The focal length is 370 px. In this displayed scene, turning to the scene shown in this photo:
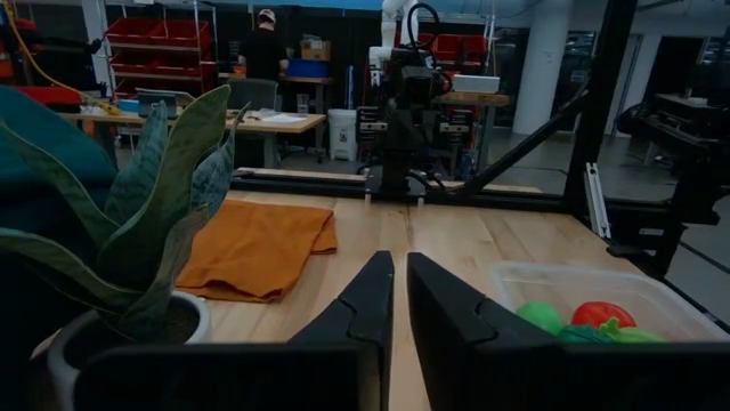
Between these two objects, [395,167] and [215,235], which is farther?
[395,167]

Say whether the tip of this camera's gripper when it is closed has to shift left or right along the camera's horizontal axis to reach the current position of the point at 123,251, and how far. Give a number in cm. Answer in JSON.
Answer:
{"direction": "left", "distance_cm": 14.3}

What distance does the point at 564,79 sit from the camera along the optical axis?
16.705 feet

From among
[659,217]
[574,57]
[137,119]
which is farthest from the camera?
[574,57]

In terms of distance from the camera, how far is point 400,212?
698mm

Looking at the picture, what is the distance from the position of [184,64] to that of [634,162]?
18.164ft

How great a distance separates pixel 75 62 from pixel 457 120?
13.441 ft

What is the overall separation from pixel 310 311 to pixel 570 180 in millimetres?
589

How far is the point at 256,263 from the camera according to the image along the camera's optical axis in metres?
0.474

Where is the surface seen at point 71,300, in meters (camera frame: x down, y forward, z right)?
(0.061, 0.244, -0.198)

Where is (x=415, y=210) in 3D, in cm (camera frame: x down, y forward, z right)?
(0.2, 71.6, 9.3)

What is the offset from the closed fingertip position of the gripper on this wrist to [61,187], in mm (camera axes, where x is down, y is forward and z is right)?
(-30, 73, -163)

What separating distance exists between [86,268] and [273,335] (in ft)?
0.686

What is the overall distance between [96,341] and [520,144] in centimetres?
69.8

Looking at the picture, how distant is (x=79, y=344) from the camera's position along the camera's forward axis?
0.235m

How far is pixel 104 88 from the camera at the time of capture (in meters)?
3.446

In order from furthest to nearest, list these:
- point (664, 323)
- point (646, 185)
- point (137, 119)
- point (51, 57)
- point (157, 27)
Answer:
point (157, 27), point (646, 185), point (51, 57), point (137, 119), point (664, 323)

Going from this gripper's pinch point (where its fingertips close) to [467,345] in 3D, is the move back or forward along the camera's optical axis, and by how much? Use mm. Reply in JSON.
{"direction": "back", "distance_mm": 50}

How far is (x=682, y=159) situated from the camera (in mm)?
719

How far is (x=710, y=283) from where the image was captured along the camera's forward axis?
2.196 m

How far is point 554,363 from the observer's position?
0.037 m

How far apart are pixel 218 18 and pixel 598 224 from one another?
15.706ft

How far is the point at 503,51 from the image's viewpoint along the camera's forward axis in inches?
194.75

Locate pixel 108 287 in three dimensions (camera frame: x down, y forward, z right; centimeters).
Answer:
(4.1, 19.3, -13.7)

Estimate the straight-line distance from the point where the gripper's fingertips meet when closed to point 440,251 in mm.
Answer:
457

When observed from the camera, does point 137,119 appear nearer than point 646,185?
Yes

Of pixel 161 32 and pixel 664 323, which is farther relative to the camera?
pixel 161 32
